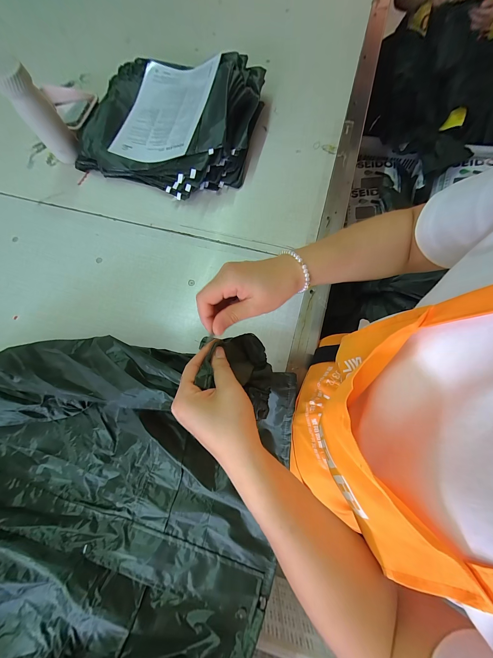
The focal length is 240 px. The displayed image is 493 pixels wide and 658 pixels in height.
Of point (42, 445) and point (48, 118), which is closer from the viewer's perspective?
point (42, 445)

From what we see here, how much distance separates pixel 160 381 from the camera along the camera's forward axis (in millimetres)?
322

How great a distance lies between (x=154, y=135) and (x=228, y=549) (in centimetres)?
87.7

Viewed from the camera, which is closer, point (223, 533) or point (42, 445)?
point (223, 533)

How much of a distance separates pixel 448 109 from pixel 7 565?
1.973m

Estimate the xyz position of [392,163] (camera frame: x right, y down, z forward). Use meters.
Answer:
(0.728, -0.821, 1.193)

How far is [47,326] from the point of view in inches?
20.06

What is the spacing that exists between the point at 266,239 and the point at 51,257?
1.616 feet

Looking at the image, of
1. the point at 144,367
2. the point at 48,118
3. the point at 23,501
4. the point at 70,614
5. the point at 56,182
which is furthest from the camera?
the point at 56,182

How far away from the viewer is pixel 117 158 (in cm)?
57.3

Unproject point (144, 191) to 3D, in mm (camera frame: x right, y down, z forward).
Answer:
(-246, -331, 579)

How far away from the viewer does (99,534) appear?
15.97 inches

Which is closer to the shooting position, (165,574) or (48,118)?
(165,574)

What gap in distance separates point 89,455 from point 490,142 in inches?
76.45

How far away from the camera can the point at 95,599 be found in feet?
1.214

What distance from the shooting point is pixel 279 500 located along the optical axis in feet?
0.653

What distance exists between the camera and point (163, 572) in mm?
388

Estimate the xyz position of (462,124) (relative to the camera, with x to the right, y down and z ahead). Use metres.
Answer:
(0.968, -0.915, 1.076)

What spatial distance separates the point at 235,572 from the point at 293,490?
306 millimetres

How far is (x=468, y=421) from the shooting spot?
0.158m

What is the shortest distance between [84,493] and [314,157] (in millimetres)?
874

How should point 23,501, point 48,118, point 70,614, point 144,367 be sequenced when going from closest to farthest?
point 144,367, point 70,614, point 23,501, point 48,118

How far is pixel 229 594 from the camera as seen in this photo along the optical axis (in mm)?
376
